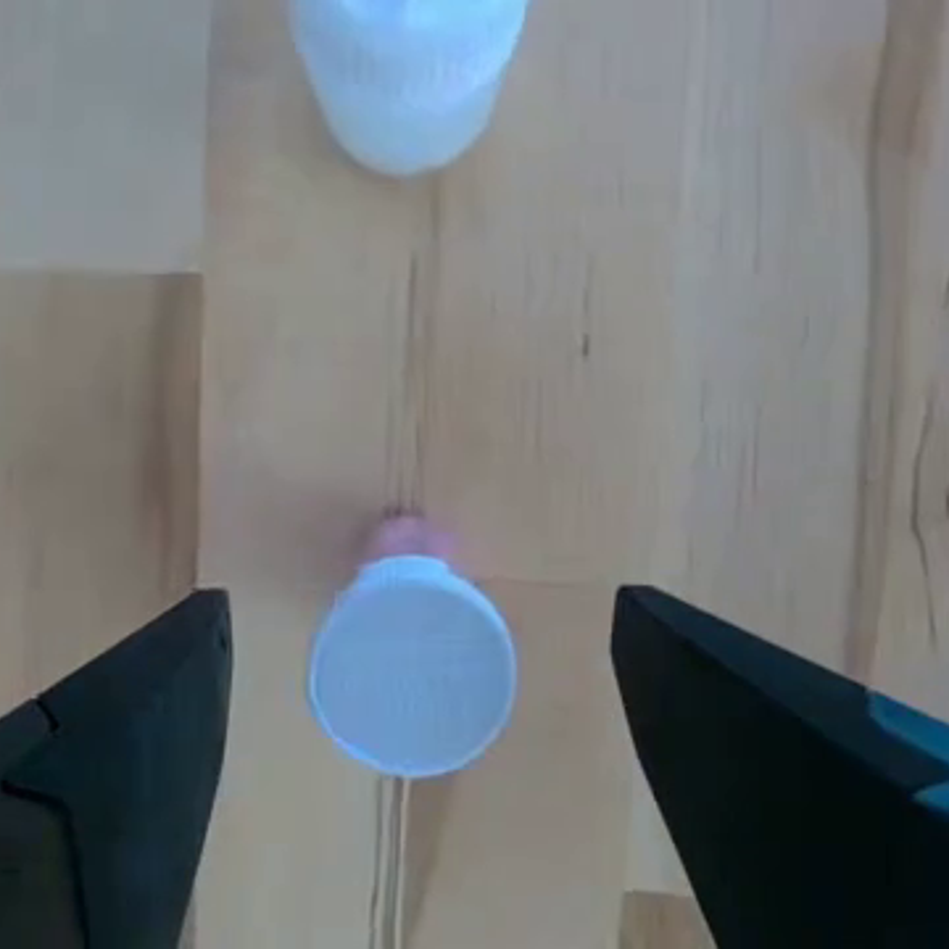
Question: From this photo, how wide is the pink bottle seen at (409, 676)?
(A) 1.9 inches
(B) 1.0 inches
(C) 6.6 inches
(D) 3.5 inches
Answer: (B) 1.0 inches

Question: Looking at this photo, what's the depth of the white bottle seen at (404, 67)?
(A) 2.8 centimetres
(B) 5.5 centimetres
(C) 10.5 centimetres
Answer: (C) 10.5 centimetres

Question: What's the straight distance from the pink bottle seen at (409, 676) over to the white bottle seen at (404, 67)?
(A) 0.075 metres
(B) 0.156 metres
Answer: (A) 0.075 metres

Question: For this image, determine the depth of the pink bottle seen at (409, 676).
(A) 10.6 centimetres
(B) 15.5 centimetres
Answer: (A) 10.6 centimetres

